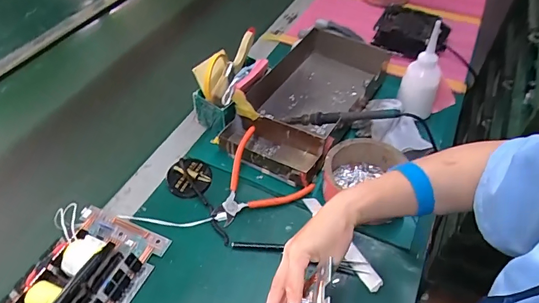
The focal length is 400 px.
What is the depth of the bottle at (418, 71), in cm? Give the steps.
Edges: (438, 20), (411, 114)
Physical span ≈ 16.6 cm
Span in pixels = √((438 − 411)² + (114 − 20)²) = 98 px
Depth = focal length × physical span ÷ span in pixels = 400 × 16.6 ÷ 98 = 67.8 cm
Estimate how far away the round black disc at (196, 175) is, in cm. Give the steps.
Edges: (166, 178), (212, 178)
Physical span ≈ 7.1 cm
Span in pixels = 212 − 166 = 46 px
Depth = focal length × physical span ÷ span in pixels = 400 × 7.1 ÷ 46 = 61.7 cm
